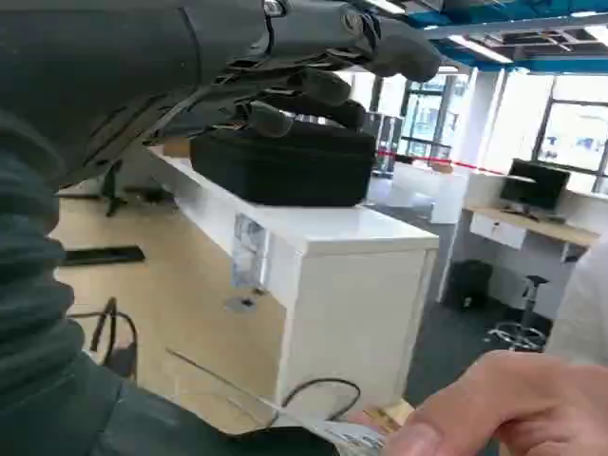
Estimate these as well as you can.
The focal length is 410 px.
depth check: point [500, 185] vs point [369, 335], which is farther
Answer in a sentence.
Point [500, 185], it's more distant.

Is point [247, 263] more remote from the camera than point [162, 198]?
no

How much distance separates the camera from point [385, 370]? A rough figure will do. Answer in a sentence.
It's about 50 centimeters away.

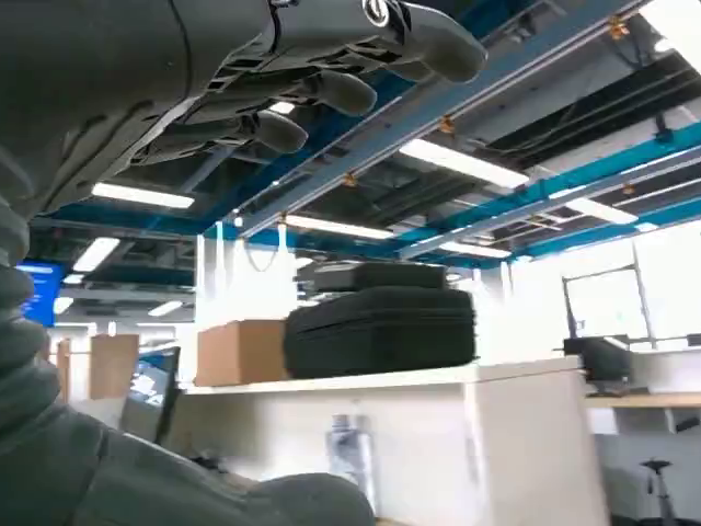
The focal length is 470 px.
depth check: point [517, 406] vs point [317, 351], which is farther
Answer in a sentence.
Point [317, 351], it's more distant.

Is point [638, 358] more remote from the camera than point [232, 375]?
yes

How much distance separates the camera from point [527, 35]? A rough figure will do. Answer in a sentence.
It's about 232 centimeters away.

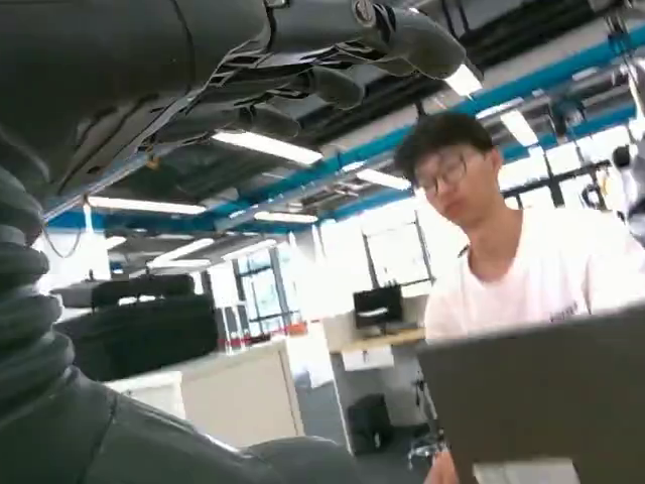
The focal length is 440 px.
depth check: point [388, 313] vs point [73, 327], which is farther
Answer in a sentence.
Point [388, 313], it's more distant.

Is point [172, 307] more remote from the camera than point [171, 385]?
yes

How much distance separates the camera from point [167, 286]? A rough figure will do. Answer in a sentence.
It's about 77 centimeters away.

